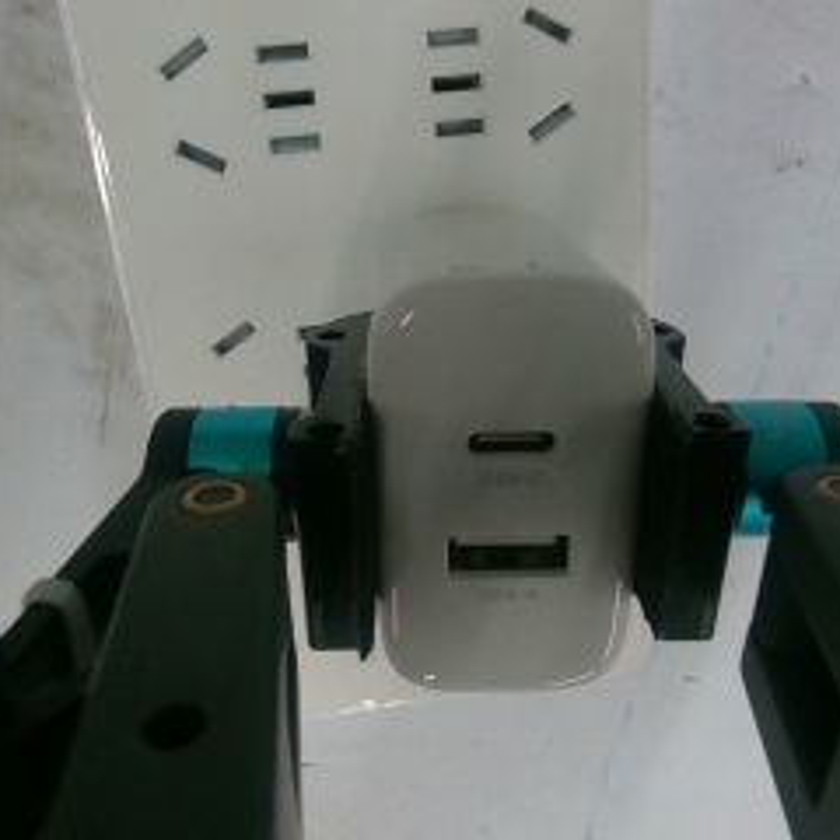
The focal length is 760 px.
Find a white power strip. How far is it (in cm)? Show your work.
Pixel: (299, 120)
Edges: (106, 202), (645, 202)
Apparent span = 645 - 106 = 539 px
Physical span ≈ 8.5 cm
Depth = focal length * physical span / apparent span = 760 * 8.5 / 539 = 12.0 cm
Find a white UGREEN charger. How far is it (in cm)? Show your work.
Pixel: (512, 337)
Edges: (379, 451), (638, 451)
Apparent span = 638 - 379 = 259 px
Physical span ≈ 2.7 cm
Depth = focal length * physical span / apparent span = 760 * 2.7 / 259 = 7.9 cm
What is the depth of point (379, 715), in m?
0.19
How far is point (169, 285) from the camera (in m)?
0.12
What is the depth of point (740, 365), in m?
0.17
